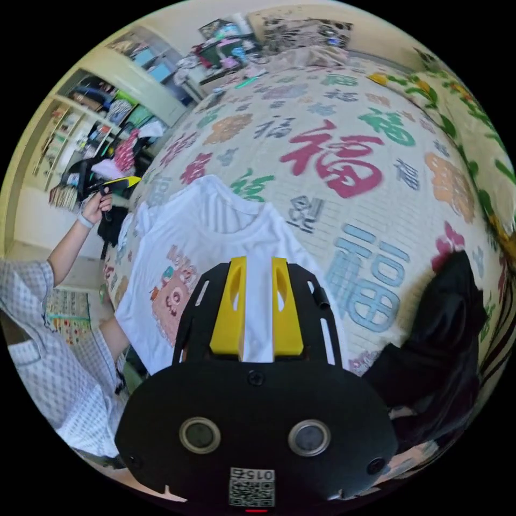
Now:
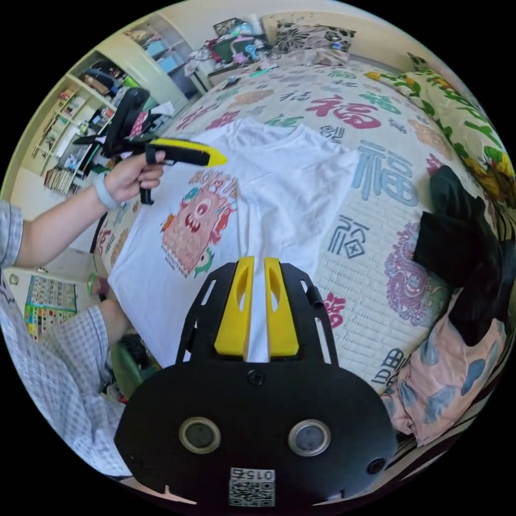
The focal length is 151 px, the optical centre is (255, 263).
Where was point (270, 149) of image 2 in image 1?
[230, 241]
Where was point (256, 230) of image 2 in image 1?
hidden
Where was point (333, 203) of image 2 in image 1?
hidden
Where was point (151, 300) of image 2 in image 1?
[151, 352]
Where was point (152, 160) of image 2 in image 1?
moved
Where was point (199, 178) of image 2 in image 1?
[172, 258]
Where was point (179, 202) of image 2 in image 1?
[159, 279]
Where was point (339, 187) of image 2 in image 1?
hidden
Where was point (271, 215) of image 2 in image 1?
hidden
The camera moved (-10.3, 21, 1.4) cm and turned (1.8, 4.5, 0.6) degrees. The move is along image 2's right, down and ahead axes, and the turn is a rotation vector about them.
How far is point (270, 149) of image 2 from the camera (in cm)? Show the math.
In image 1: (230, 241)
Lens distortion: too large to triangulate
Depth by eye ~ 26.9 cm
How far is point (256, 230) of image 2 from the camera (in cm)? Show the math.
In image 1: hidden, so can't triangulate
Depth by eye ~ 24.8 cm
